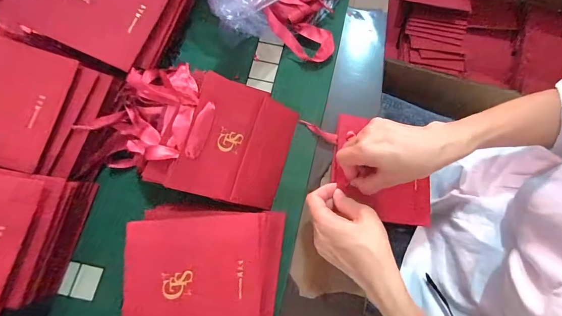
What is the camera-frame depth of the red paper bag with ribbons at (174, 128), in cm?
38.3
